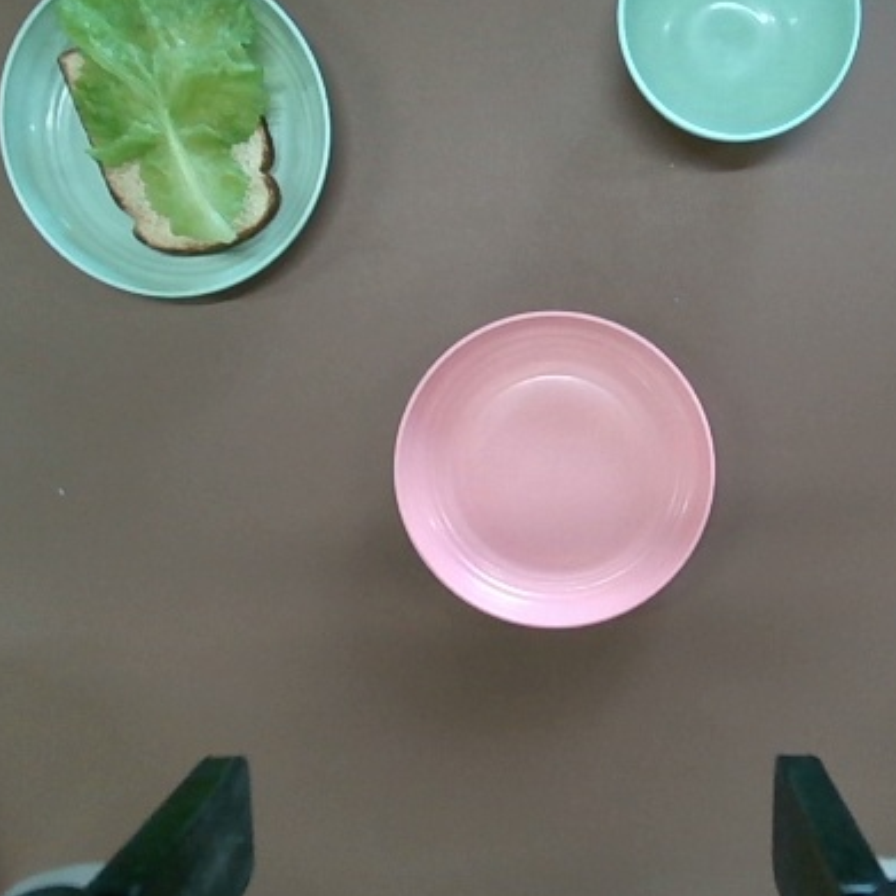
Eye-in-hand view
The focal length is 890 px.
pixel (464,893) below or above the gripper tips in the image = below
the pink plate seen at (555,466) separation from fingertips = 16.1 inches
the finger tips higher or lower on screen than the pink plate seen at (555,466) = lower
